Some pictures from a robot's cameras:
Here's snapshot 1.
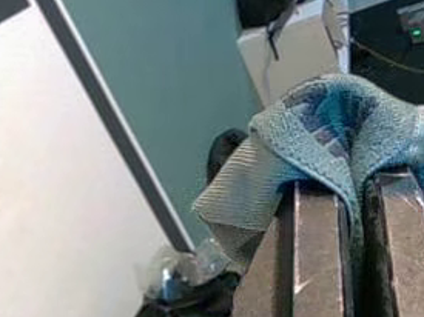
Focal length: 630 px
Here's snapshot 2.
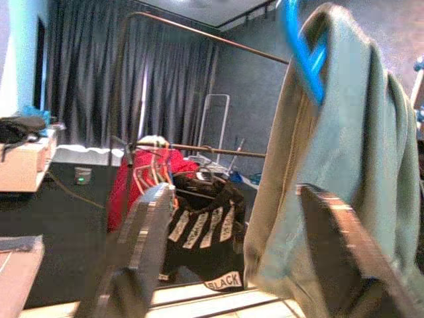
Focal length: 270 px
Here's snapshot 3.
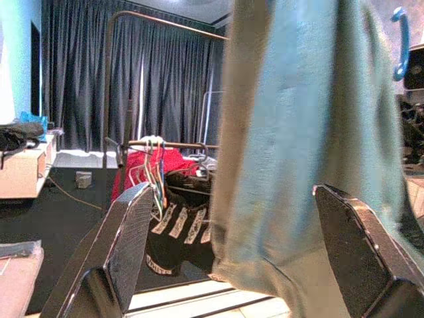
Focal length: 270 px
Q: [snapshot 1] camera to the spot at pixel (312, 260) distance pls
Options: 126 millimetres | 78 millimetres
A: 78 millimetres
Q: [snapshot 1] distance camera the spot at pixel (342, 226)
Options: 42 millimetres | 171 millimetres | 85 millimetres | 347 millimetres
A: 85 millimetres
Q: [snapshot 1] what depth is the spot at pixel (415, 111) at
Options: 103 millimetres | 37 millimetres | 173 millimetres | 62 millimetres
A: 103 millimetres
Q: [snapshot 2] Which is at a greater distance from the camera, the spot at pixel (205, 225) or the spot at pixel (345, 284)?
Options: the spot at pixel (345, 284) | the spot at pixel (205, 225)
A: the spot at pixel (205, 225)
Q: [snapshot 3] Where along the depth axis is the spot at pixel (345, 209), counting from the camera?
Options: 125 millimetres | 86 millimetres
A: 86 millimetres
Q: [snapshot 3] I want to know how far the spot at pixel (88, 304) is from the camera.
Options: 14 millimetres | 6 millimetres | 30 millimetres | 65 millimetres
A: 65 millimetres
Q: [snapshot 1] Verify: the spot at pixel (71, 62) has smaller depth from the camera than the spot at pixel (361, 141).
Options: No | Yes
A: No
